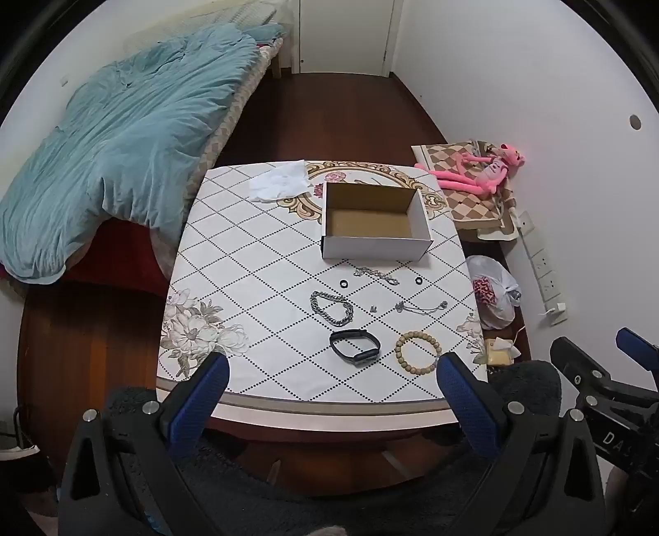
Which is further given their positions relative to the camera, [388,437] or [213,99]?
[213,99]

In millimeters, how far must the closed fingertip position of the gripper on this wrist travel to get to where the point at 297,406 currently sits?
254

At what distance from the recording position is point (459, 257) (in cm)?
45.4

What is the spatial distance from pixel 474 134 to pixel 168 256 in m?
1.364

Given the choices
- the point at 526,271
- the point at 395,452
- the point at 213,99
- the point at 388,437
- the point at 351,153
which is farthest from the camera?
the point at 351,153

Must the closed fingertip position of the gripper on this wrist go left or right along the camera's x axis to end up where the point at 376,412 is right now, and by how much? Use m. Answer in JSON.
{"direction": "right", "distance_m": 0.067}

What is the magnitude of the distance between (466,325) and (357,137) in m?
1.280

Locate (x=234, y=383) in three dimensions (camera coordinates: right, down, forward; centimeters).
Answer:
(-14.6, 15.5, 33.8)

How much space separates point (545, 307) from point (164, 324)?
3.594 feet

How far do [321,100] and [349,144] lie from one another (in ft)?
2.043

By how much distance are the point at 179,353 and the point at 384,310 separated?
13.60 inches

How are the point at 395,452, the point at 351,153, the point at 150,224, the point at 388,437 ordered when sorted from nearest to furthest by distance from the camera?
1. the point at 388,437
2. the point at 150,224
3. the point at 395,452
4. the point at 351,153

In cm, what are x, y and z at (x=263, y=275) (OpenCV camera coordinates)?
(-11.4, -0.8, 41.6)

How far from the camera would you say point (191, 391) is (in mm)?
77

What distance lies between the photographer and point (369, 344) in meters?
0.377

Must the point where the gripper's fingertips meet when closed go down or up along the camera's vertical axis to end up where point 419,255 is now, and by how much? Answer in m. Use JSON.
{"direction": "up", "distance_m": 0.078}

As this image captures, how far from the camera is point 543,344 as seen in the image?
65.8cm

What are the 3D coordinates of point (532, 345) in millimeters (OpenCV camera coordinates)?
(767, 250, 717)

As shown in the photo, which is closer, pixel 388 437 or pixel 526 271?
pixel 388 437

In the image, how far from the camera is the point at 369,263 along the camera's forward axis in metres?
0.436

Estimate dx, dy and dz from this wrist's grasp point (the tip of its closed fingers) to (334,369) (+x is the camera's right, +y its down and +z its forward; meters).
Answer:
(0.004, 0.097, 0.228)

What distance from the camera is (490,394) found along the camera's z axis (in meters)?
0.074

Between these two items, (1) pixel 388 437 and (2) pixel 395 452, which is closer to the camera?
(1) pixel 388 437

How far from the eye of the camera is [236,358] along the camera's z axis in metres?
0.354

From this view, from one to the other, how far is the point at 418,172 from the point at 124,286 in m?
0.894

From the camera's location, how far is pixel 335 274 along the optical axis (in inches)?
16.67

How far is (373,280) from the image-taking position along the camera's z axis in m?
0.423
